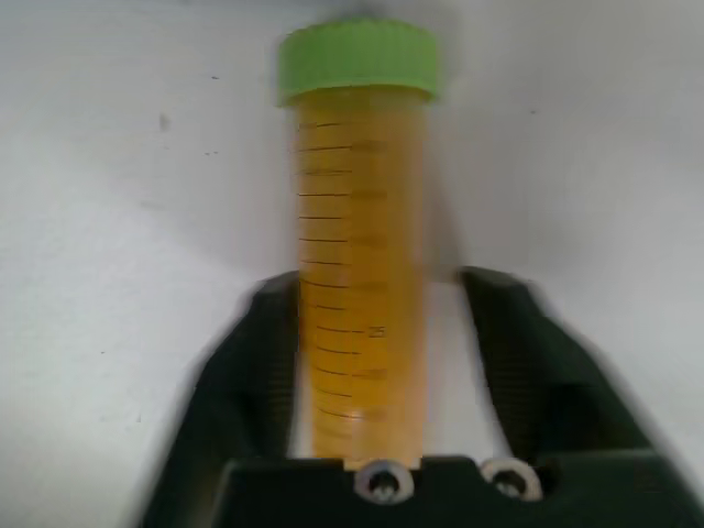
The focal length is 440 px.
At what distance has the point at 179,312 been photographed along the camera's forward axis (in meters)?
0.118

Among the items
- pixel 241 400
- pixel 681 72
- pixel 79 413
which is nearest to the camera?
pixel 241 400

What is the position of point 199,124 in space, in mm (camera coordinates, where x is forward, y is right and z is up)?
(107, -38, 35)

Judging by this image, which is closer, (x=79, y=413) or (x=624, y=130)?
(x=624, y=130)

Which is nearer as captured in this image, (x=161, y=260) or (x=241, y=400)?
(x=241, y=400)

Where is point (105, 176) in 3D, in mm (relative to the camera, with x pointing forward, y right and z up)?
(111, -64, 23)

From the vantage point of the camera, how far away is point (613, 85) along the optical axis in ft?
0.330

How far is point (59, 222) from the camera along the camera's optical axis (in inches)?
4.52

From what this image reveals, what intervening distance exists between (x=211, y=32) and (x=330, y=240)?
6.0 centimetres

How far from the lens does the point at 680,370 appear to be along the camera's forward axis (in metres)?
0.116

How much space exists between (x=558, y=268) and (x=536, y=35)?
0.055 m

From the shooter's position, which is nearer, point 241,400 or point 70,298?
point 241,400

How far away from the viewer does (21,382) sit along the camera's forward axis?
126 mm

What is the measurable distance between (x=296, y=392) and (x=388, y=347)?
0.022 m

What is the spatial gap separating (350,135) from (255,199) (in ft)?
0.117

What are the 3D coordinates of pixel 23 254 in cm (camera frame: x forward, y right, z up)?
(11.7, -9.0, 0.3)

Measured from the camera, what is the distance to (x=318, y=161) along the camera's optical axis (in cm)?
8.7

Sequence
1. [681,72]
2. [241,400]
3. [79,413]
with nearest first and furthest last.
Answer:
1. [241,400]
2. [681,72]
3. [79,413]

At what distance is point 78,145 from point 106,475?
0.099 metres

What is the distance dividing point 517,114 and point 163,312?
0.104 m

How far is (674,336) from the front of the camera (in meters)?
0.114

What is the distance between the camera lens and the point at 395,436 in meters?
0.100

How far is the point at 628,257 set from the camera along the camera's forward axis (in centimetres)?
10.9
